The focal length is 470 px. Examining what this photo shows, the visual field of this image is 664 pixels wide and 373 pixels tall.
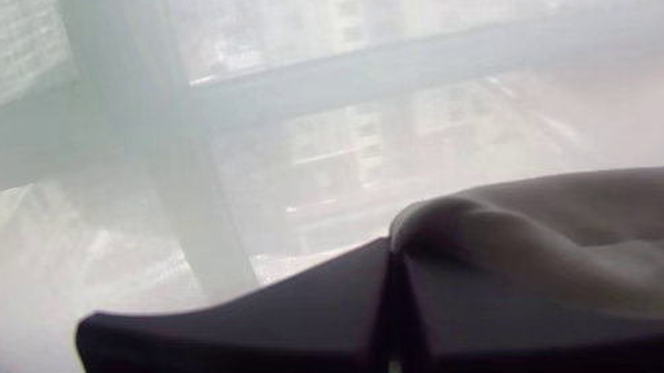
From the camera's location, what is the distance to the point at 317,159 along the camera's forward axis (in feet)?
2.008

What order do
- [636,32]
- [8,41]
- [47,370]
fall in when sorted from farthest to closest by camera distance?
[47,370] > [636,32] > [8,41]

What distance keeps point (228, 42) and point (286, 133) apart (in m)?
0.138

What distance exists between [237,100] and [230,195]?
0.134m

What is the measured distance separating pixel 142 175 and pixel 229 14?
0.240 metres

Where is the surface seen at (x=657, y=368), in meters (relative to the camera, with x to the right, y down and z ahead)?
(0.033, 0.020, 0.037)

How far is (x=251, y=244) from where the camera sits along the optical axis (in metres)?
0.661

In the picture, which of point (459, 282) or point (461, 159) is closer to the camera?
point (459, 282)

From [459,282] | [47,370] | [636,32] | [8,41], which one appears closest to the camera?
[459,282]

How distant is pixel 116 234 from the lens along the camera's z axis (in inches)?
24.25

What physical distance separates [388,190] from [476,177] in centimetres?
13.4

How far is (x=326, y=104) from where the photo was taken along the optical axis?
1.891 ft

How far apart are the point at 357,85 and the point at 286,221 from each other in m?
0.216

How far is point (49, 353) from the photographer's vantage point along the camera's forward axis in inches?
27.88

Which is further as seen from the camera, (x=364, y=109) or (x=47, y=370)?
(x=47, y=370)

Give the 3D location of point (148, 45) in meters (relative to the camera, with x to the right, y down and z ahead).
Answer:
(-0.221, -0.160, 0.503)

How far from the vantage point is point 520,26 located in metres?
0.557

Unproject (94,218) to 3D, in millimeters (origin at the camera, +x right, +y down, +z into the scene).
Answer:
(-337, 54, 599)

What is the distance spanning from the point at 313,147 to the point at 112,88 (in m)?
0.270

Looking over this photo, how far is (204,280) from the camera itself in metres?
0.676

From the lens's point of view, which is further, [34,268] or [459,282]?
[34,268]

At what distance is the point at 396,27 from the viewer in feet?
1.766

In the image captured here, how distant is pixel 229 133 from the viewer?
1.887 ft
